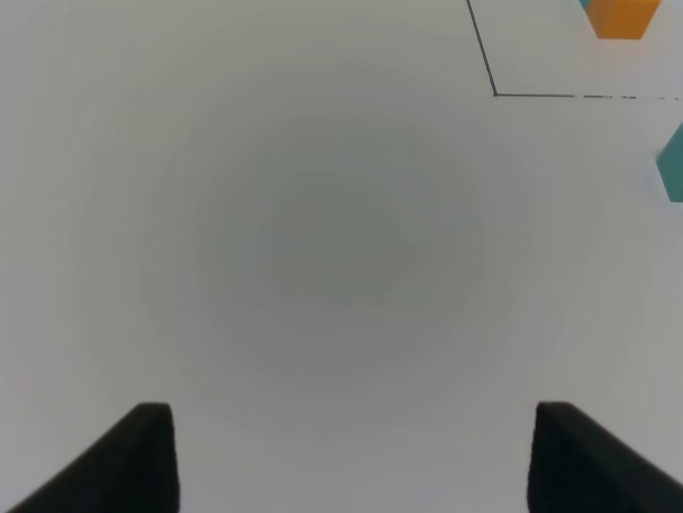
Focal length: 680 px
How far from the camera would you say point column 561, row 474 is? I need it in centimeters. ~10.8 cm
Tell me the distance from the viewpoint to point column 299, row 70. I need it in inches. ~18.1 in
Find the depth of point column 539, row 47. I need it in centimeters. ~49.2 cm
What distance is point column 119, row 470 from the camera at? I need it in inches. ~3.7 in
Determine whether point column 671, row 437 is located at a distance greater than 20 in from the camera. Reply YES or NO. NO
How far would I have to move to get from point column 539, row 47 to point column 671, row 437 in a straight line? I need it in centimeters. ~28.9 cm
